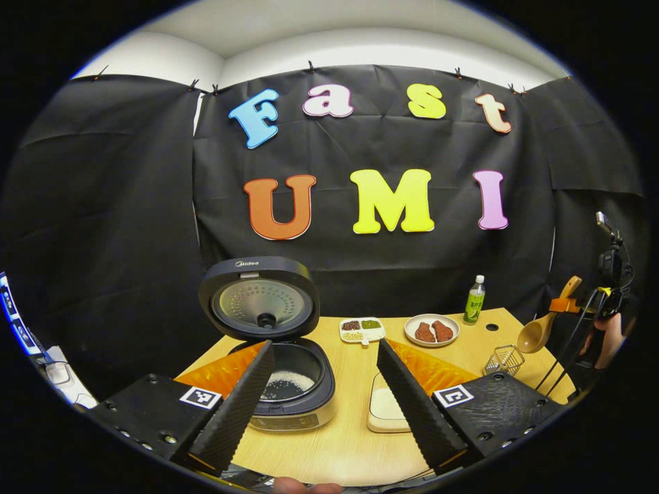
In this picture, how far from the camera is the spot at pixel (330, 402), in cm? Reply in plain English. The camera depth at the spot at pixel (330, 402) is 36.5 cm.
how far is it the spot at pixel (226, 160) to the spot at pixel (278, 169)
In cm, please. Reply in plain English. The distance from the spot at pixel (226, 160) to the spot at pixel (278, 169) is 26.5 cm.
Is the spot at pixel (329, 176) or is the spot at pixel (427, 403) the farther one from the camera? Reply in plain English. Between the spot at pixel (329, 176) and the spot at pixel (427, 403), the one lying at greater depth is the spot at pixel (329, 176).
